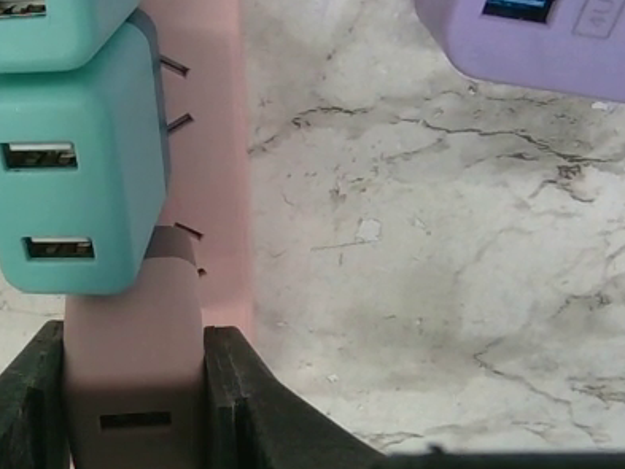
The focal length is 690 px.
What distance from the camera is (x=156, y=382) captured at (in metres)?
0.114

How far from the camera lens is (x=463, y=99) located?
0.597ft

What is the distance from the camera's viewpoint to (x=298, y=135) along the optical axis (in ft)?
0.606

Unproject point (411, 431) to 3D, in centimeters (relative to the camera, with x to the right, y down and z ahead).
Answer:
(3.3, 6.9, 24.8)

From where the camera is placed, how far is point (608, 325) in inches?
8.78

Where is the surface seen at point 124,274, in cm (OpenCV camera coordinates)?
(-3.3, 0.7, 11.8)

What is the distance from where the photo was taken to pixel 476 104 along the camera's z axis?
18.3 cm

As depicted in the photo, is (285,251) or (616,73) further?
(285,251)

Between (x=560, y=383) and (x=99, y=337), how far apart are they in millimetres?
167

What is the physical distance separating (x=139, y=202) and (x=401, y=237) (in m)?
0.100

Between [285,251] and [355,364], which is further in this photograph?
[355,364]

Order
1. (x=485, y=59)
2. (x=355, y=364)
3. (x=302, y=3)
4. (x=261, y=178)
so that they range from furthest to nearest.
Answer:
1. (x=355, y=364)
2. (x=261, y=178)
3. (x=302, y=3)
4. (x=485, y=59)

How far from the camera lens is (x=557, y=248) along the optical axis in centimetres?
20.8

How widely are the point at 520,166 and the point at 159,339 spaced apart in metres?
0.114

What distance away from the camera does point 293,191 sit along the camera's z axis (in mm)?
194

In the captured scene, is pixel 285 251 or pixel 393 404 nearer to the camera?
pixel 285 251

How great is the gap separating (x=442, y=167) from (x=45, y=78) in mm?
118

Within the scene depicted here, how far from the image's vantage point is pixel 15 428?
85mm

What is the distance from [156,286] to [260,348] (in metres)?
0.101

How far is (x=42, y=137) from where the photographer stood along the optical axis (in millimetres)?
102

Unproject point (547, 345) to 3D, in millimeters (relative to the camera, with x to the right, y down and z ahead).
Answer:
(70, 34, 227)

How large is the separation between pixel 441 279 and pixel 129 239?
0.118m

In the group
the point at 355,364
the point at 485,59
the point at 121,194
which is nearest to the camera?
the point at 121,194
